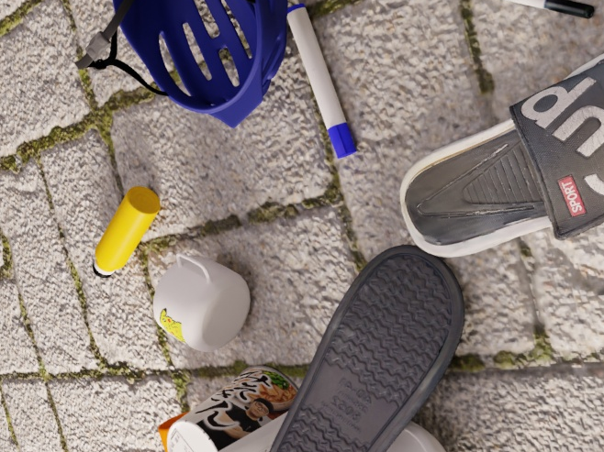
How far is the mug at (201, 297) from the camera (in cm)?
90.5
